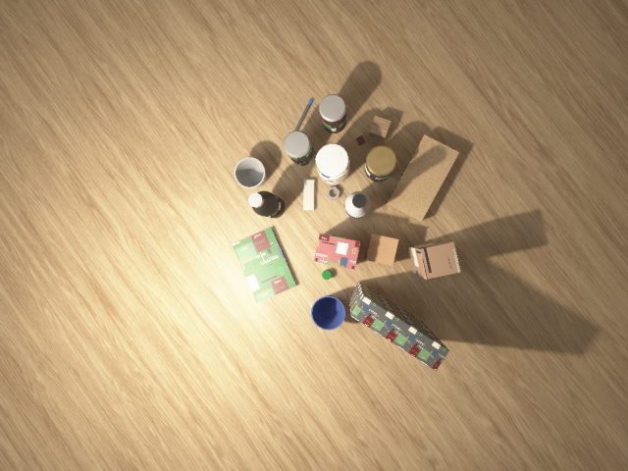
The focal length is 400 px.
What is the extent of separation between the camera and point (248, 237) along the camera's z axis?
1.07 meters

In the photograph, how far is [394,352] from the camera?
1.06 metres

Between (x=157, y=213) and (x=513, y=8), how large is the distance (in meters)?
1.09

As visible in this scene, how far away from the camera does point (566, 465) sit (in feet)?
3.37

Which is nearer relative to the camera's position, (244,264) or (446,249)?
(446,249)

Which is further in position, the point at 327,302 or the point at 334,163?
the point at 327,302

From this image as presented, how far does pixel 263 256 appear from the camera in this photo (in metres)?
1.07

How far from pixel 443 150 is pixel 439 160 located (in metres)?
0.03

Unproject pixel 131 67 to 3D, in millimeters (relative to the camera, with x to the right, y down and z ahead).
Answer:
(-510, -472, 1118)

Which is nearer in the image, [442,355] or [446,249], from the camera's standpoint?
[442,355]

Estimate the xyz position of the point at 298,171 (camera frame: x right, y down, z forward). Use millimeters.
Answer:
(-41, -174, 1081)

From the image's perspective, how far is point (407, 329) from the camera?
2.606ft

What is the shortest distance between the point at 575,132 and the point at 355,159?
565 millimetres

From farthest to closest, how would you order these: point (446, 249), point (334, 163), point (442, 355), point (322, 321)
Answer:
point (322, 321) → point (334, 163) → point (446, 249) → point (442, 355)

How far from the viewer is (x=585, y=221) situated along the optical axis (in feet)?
3.35

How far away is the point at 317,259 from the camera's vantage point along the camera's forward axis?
929 mm

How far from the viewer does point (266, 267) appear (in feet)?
3.51

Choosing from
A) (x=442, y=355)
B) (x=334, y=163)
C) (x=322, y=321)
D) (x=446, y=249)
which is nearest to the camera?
(x=442, y=355)

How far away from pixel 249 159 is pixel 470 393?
836mm

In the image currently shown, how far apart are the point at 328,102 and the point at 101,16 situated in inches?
28.42

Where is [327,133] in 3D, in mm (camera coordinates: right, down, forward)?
(36, -274, 1075)

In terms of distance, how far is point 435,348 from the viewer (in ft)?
2.59

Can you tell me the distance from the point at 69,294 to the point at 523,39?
55.67 inches
